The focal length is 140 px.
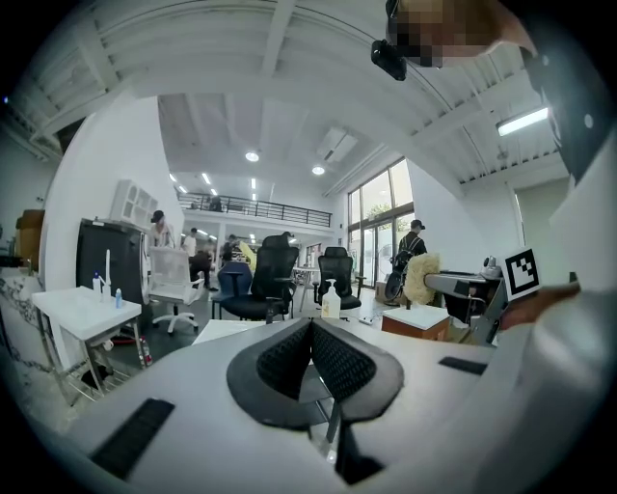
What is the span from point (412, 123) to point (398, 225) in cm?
333.5

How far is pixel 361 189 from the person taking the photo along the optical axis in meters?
5.982

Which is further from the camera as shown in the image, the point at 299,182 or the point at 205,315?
the point at 299,182

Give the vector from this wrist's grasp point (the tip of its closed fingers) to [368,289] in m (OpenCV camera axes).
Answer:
(2.083, 1.563, 4.797)

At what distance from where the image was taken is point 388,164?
4.436 meters

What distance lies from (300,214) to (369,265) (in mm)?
3932

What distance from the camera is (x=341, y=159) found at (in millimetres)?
5355

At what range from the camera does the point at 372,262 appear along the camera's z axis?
5.063m

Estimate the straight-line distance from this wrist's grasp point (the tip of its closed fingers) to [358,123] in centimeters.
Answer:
188.4

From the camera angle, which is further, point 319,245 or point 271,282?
point 319,245

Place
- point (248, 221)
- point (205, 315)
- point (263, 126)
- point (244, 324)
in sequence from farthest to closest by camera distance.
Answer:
point (248, 221) > point (263, 126) > point (205, 315) > point (244, 324)

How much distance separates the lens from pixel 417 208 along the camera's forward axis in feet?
10.571

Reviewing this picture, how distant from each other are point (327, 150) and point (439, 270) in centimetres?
593.5

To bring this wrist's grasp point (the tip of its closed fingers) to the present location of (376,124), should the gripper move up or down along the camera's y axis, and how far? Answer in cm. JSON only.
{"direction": "up", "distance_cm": 142.9}

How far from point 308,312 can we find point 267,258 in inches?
54.67

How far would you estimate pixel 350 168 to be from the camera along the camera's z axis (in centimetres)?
552.5

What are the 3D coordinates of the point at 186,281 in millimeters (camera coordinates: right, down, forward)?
(-1224, 362, 1176)

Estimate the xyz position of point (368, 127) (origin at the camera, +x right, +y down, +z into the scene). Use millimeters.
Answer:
(659, -1320, 1327)

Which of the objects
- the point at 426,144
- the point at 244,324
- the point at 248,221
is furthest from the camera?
the point at 248,221

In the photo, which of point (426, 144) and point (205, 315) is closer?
point (426, 144)

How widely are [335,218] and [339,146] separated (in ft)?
10.870

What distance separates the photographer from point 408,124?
1321 mm

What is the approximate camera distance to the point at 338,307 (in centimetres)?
71.5

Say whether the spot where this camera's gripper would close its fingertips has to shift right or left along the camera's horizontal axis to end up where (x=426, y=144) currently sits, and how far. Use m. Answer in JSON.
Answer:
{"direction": "right", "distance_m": 1.486}

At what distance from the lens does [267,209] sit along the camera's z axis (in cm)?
653.5

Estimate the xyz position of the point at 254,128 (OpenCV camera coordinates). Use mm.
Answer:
(-2028, -4269, 4366)

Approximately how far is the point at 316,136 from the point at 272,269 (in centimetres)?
534.7
